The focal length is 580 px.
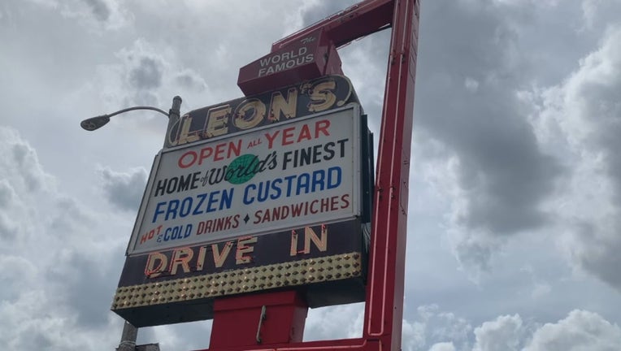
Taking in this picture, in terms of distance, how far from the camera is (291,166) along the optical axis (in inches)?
488

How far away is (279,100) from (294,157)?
2370 mm

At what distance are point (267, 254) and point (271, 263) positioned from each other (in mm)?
271

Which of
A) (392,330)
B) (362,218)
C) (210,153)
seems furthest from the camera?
(210,153)

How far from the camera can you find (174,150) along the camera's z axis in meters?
14.5

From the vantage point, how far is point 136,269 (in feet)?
39.4

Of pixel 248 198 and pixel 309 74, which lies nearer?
pixel 248 198

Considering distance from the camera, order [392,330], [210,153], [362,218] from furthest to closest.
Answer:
1. [210,153]
2. [362,218]
3. [392,330]

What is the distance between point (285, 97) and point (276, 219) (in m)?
4.06

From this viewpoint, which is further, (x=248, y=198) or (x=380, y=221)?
(x=248, y=198)

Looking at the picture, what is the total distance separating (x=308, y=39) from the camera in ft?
50.6

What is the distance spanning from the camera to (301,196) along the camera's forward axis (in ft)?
38.0

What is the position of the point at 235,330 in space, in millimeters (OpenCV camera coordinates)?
(-1307, 2691, 10164)

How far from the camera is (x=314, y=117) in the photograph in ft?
43.1

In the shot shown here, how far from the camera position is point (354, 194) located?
10.9 meters

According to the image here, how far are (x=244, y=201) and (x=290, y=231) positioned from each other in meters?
1.65

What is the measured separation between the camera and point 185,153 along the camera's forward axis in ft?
47.0

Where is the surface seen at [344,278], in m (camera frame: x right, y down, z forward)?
(0.56, 1.70, 9.68)

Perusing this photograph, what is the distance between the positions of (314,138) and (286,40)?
17.3ft

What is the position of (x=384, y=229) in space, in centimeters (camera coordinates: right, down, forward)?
(127, 94, 1012)

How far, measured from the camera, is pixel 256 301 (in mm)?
10297

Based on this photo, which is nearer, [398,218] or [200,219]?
[398,218]

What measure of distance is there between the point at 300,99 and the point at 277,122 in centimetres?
85
